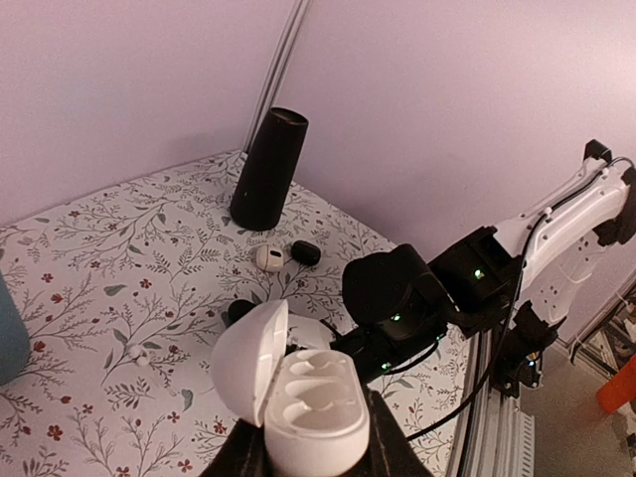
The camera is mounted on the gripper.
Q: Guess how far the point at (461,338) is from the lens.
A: approx. 579 millimeters
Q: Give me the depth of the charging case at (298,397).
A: approx. 73 millimeters
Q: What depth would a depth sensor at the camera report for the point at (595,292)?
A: approx. 618 millimeters
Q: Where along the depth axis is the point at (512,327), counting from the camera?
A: approx. 555 millimeters
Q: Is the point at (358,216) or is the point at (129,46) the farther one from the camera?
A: the point at (358,216)
